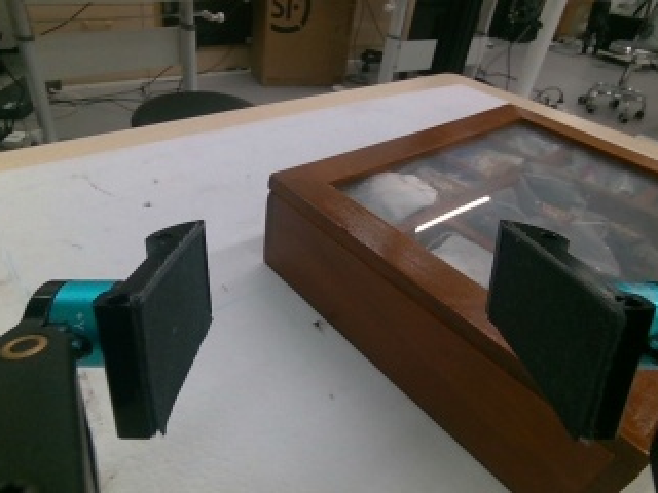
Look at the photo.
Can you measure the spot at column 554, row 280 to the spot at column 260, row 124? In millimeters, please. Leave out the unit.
399
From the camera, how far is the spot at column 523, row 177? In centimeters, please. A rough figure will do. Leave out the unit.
30
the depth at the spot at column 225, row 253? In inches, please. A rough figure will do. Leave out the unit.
11
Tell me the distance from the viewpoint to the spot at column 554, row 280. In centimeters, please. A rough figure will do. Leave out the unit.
9
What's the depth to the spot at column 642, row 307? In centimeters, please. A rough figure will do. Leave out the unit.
7
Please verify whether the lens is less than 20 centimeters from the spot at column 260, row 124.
No
